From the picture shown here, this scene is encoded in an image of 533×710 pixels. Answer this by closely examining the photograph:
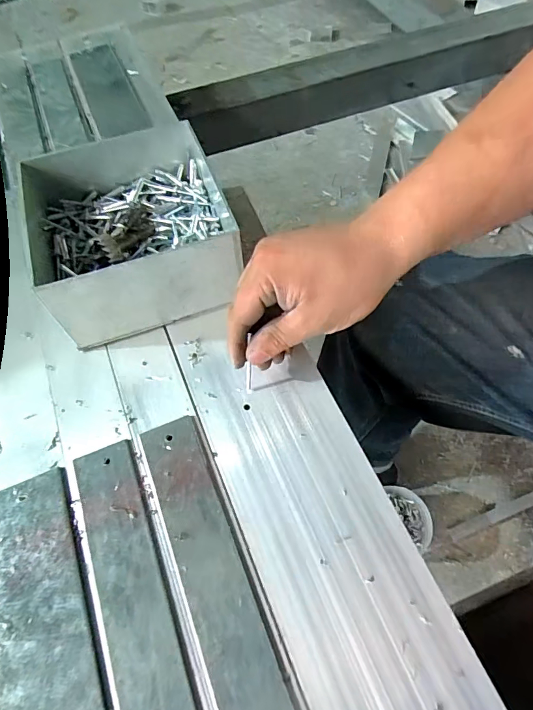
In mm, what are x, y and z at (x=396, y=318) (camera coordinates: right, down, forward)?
(120, -34, 394)

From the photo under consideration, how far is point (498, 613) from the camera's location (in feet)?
1.143

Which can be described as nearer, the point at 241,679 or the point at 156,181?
the point at 241,679

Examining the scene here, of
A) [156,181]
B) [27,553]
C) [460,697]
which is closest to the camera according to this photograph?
[460,697]

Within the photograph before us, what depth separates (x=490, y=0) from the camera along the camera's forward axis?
1793 millimetres

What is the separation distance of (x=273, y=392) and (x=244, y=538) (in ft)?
0.352

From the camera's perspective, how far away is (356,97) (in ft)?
2.568

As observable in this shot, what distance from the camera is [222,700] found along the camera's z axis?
243 mm

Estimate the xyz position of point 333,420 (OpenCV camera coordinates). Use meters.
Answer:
(0.051, 0.049, 0.323)

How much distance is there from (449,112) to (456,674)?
157.4 cm

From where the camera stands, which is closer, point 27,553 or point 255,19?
point 27,553

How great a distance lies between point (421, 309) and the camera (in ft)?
1.271

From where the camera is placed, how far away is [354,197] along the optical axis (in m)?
1.212

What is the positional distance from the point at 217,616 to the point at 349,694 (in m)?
0.086

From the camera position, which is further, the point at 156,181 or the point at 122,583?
the point at 156,181

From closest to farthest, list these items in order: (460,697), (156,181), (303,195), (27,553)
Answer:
(460,697) → (27,553) → (156,181) → (303,195)

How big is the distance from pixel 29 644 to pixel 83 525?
7.0cm

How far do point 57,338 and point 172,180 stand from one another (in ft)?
0.586

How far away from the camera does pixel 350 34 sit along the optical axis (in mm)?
1719

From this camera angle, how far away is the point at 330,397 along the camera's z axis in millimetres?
330

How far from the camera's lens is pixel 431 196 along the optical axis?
0.270m

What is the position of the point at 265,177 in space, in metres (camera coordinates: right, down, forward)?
(-0.003, -0.515, 1.242)

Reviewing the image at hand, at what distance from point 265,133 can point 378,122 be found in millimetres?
757
